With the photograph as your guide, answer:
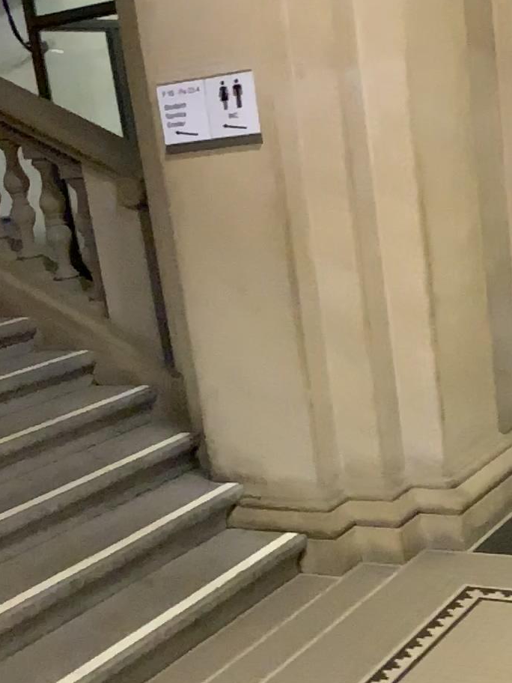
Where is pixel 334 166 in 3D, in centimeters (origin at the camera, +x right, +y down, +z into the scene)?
(29, -63, 441)

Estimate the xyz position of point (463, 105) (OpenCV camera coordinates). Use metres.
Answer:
(0.84, -0.95, 4.87)

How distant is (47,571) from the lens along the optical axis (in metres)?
3.98

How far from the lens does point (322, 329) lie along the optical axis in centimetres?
443

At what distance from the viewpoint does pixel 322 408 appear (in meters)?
4.45

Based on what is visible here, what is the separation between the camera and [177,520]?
14.5ft

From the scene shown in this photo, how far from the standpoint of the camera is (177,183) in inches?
176

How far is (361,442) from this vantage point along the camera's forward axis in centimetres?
451

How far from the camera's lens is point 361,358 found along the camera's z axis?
4.51 metres

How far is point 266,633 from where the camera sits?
12.9 ft

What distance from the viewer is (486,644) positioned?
3.58 m
